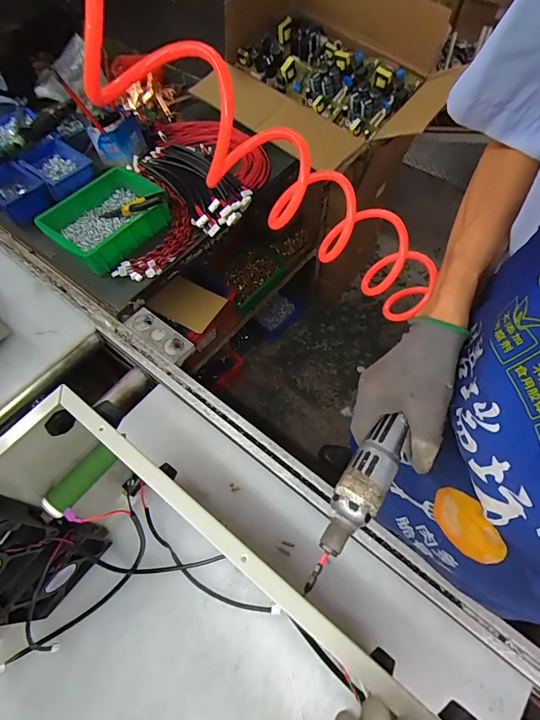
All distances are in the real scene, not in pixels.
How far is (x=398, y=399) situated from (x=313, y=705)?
1.403 feet

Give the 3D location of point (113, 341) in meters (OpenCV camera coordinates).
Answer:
(-0.308, -0.037, 0.766)

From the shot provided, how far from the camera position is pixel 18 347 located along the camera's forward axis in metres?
0.760

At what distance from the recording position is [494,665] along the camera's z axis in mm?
509

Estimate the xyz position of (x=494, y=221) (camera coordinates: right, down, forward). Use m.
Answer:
(0.210, -0.129, 0.363)

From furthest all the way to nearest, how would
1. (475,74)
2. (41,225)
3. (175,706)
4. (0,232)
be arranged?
(0,232)
(41,225)
(175,706)
(475,74)

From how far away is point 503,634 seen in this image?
1.767ft

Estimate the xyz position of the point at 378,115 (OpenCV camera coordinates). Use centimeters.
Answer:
(29.1, -65.5, 104.4)

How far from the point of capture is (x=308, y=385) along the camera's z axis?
59.71 inches

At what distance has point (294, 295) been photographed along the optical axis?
1.606 meters

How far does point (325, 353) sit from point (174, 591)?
1.153 meters

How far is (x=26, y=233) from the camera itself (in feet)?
2.884

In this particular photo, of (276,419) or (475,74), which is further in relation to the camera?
(276,419)

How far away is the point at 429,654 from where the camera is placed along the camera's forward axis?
0.513 metres

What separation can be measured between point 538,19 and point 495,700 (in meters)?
0.708

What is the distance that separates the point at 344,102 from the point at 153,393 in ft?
3.085

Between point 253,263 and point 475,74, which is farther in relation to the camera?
point 253,263

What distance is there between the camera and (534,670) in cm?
51.4

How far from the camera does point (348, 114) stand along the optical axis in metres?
1.062

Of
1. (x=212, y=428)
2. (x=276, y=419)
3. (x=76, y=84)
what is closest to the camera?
(x=212, y=428)

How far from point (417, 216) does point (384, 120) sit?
3.388ft

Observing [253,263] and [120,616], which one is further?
[253,263]

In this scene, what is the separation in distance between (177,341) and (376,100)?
850 mm
